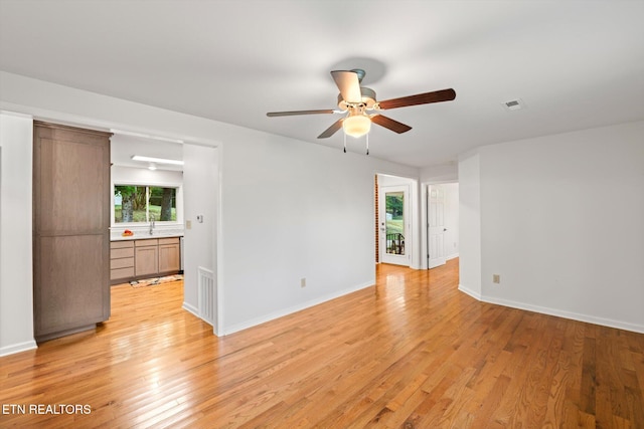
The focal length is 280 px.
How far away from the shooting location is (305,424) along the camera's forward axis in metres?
1.88

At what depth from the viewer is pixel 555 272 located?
384 cm

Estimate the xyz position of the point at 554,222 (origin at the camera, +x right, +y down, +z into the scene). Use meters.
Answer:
(3.13, 0.11, 3.83)

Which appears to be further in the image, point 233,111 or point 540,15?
point 233,111

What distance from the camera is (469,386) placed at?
2.27 meters

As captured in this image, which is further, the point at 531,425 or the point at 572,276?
the point at 572,276

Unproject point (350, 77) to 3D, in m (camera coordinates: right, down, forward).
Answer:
(0.17, -0.80, 1.67)

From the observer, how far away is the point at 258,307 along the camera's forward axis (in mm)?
3578

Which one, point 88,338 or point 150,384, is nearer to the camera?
point 150,384

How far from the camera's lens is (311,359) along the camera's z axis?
271 cm

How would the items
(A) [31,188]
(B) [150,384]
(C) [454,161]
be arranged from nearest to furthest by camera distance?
(B) [150,384] → (A) [31,188] → (C) [454,161]

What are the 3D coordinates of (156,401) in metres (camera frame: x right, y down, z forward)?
(-1.22, 1.38, 2.11)

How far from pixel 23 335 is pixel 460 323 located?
474 cm

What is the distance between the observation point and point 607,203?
11.4ft

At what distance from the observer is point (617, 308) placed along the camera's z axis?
3416mm

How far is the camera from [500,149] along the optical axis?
4.25m

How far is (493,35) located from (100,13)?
2.14m

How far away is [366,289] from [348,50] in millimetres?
4075

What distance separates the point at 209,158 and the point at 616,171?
4.99 m

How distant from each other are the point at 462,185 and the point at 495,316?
220 centimetres

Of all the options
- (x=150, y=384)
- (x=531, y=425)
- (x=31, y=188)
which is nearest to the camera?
(x=531, y=425)

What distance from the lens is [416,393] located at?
2.19 metres

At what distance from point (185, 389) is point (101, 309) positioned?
2.01 meters
